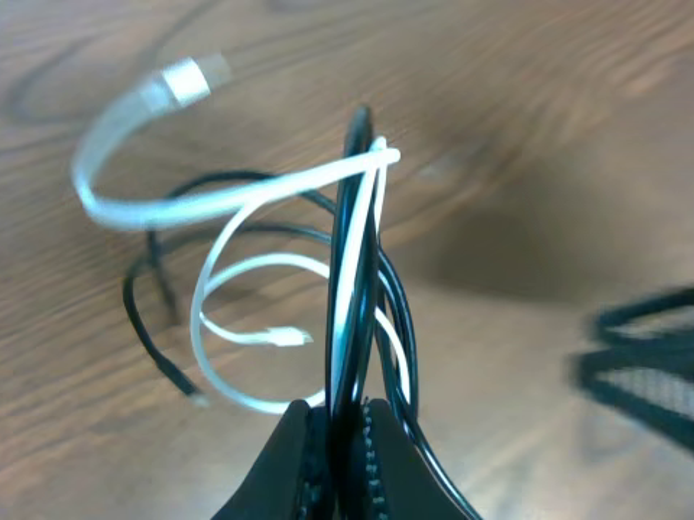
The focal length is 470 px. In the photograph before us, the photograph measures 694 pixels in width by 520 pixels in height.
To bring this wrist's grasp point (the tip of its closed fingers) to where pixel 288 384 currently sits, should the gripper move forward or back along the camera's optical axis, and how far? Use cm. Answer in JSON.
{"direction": "forward", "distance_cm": 23.0}

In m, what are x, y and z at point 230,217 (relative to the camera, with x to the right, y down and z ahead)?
(-0.088, -0.032, 0.355)

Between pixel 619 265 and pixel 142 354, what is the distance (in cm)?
40.6

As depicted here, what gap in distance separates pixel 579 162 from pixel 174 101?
37.6 cm

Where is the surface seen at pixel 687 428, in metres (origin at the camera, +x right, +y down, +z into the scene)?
(0.135, 0.067, 0.186)

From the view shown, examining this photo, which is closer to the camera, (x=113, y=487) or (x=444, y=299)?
(x=113, y=487)

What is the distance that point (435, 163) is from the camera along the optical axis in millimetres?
416

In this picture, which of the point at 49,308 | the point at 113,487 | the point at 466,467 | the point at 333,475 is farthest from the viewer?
the point at 466,467

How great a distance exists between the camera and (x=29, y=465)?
275mm

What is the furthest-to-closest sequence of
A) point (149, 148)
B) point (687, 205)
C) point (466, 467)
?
point (687, 205)
point (149, 148)
point (466, 467)

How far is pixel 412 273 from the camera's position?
0.376 m

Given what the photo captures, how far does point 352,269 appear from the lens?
0.096 meters

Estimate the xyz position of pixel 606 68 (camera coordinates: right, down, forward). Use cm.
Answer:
(28.3, -20.9, 51.3)

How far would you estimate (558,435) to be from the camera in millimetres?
360

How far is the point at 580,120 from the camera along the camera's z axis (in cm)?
47.8

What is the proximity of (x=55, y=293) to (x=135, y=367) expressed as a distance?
2.89 inches

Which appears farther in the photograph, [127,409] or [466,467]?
[466,467]

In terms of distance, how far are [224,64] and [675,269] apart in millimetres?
452

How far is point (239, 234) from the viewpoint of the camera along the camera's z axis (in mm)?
353

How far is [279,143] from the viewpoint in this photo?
1.267 feet

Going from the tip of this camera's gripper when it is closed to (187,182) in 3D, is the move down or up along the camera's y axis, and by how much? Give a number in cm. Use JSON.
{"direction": "up", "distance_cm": 9.3}

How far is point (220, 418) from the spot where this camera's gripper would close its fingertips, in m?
0.239

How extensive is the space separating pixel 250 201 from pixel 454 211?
0.566 ft

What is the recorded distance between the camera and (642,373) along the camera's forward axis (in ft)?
0.666

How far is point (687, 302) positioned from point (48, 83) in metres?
0.455

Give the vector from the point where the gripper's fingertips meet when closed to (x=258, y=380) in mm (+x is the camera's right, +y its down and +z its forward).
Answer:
(-59, 49, 226)
